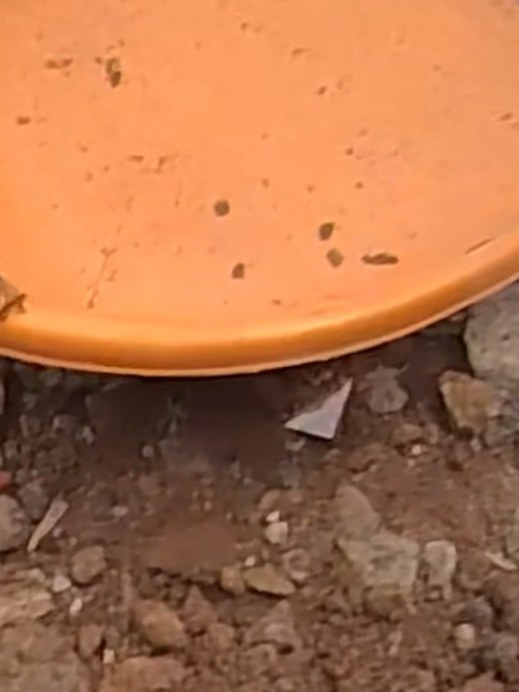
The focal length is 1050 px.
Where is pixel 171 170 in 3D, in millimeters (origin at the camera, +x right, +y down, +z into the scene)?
(-49, -97, 577)

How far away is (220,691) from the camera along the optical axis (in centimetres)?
47.3

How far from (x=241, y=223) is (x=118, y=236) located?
0.067 meters

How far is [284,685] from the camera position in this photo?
473 millimetres

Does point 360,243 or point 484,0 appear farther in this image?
point 484,0

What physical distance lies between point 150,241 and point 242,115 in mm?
92

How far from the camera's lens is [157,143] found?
582mm

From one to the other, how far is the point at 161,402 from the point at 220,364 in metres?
0.147

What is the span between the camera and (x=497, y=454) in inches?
20.86

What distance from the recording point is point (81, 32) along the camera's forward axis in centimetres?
59.5

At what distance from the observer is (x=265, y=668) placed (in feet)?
1.565

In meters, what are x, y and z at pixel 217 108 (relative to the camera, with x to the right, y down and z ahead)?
(-0.024, -0.134, 0.590)

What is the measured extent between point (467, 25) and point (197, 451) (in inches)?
11.56

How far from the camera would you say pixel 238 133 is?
0.583m

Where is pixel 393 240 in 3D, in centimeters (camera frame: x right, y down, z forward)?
(6.9, -5.5, 54.1)

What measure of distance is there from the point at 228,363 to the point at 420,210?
0.590ft

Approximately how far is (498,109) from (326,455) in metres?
0.213

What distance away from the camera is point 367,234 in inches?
21.56

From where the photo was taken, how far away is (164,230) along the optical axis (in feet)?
1.848

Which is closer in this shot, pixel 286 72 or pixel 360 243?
pixel 360 243
